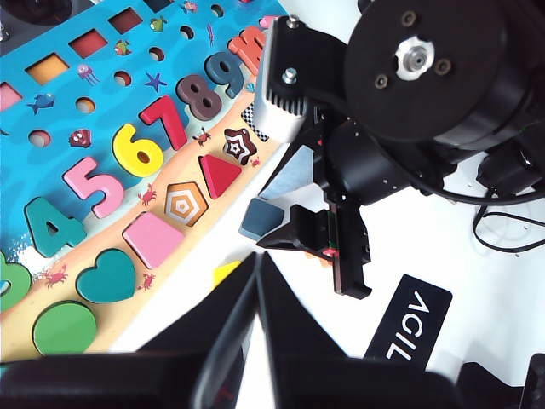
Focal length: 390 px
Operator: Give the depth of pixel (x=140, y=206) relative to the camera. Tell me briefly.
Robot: Around 0.29 m.
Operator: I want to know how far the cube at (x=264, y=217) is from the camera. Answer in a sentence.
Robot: It's about 0.29 m away.
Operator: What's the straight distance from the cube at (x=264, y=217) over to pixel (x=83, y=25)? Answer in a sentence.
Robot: They're about 0.20 m apart.
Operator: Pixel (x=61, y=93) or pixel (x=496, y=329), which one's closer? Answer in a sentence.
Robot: Pixel (x=61, y=93) is nearer the lens.
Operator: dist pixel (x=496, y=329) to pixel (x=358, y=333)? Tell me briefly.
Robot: Roughly 0.20 m in a straight line.
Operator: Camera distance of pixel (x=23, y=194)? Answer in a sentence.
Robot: It's roughly 0.25 m from the lens.
